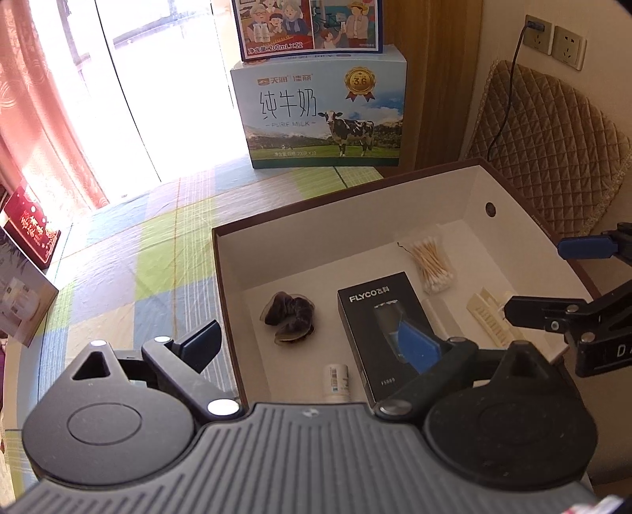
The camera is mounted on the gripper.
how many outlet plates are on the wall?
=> There are two outlet plates on the wall.
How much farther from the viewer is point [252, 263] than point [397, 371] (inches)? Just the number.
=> 3.6
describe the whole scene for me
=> An open white bin with a brown rim holds a black FLYCO box, a pack of cotton swabs, a small white bottle, a dark crumpled item and a pale packet. It sits by a plaid-covered surface with a milk carton box and another printed box stacked at the back, near a bright window with a pink curtain. Dark gripper parts fill the bottom of the view, and another dark arm-like part with a blue tip comes in from the right.
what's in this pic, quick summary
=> A gripper's view over an open white bin of small household items, next to a plaid-covered surface with cartons on it.
